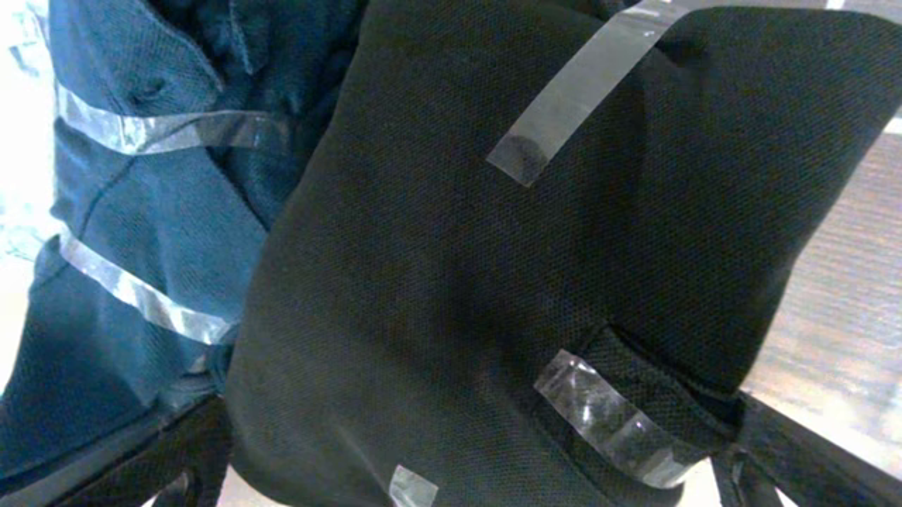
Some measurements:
Along the approach direction, how far must the gripper still advance to reach the dark garment located at [443, 273]? [inches] Leave out the unit.
0.9

Before approaching the dark garment located at [443, 273], how far must I move horizontally and vertically to be lined up? [inches]
0.0 left / 0.9 up

